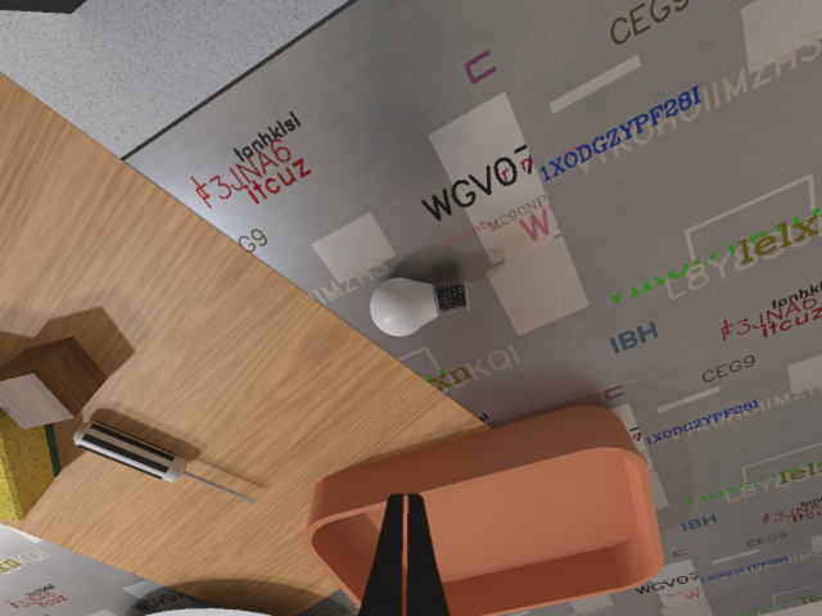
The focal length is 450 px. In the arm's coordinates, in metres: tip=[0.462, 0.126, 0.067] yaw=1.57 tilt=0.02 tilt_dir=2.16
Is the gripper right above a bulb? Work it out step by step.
Bulb: at (414, 304)
Going straight down, the gripper lands at: (404, 246)
Offset right in the image ≈ 0.005 m
Offset up in the image ≈ -0.020 m
Image right, in the arm's axes = (cos(yaw), sin(yaw)) = (cos(1.57), sin(1.57)) = (0.001, 1.000)
Image up, in the arm's axes = (-sin(yaw), cos(yaw)) = (-1.000, 0.001)
Move = offset right · image right + offset up · image up = 0.005 · (0.001, 1.000) + (-0.020) · (-1.000, 0.001) = (0.020, 0.005) m
Goal = tip + move = (0.462, 0.126) + (0.020, 0.005) = (0.482, 0.131) m
Distance to move = √(0.020² + 0.005²) = 0.021 m
Lined up (within 0.02 m)? 0.021 ≥ 0.02, so no
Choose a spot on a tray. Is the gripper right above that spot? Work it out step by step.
Tray: at (504, 520)
Going straight down, the gripper lands at: (404, 246)
Offset right in the image ≈ 0.081 m
Offset up in the image ≈ -0.232 m
Image right, in the arm's axes = (cos(yaw), sin(yaw)) = (cos(1.57), sin(1.57)) = (0.001, 1.000)
Image up, in the arm's axes = (-sin(yaw), cos(yaw)) = (-1.000, 0.001)
Move = offset right · image right + offset up · image up = 0.081 · (0.001, 1.000) + (-0.232) · (-1.000, 0.001) = (0.232, 0.081) m
Goal = tip + move = (0.462, 0.126) + (0.232, 0.081) = (0.694, 0.207) m
Distance to move = √(0.232² + 0.081²) = 0.246 m
Lined up (within 0.02 m)? 0.246 ≥ 0.02, so no
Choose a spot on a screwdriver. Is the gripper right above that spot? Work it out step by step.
Screwdriver: at (139, 454)
Going straight down, the gripper lands at: (404, 246)
Offset right in the image ≈ -0.173 m
Offset up in the image ≈ -0.144 m
Image right, in the arm's axes = (cos(yaw), sin(yaw)) = (cos(1.57), sin(1.57)) = (0.001, 1.000)
Image up, in the arm's axes = (-sin(yaw), cos(yaw)) = (-1.000, 0.001)
Move = offset right · image right + offset up · image up = -0.173 · (0.001, 1.000) + (-0.144) · (-1.000, 0.001) = (0.144, -0.173) m
Goal = tip + move = (0.462, 0.126) + (0.144, -0.173) = (0.606, -0.047) m
Distance to move = √(0.144² + (-0.173)²) = 0.225 m
Lined up (within 0.02 m)? 0.225 ≥ 0.02, so no
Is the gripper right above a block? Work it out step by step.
Block: at (49, 383)
Going straight down, the gripper lands at: (404, 246)
Offset right in the image ≈ -0.190 m
Offset up in the image ≈ -0.068 m
Image right, in the arm's axes = (cos(yaw), sin(yaw)) = (cos(1.57), sin(1.57)) = (0.001, 1.000)
Image up, in the arm's axes = (-sin(yaw), cos(yaw)) = (-1.000, 0.001)
Move = offset right · image right + offset up · image up = -0.190 · (0.001, 1.000) + (-0.068) · (-1.000, 0.001) = (0.068, -0.190) m
Goal = tip + move = (0.462, 0.126) + (0.068, -0.190) = (0.530, -0.064) m
Distance to move = √(0.068² + (-0.190)²) = 0.202 m
Lined up (within 0.02 m)? 0.202 ≥ 0.02, so no
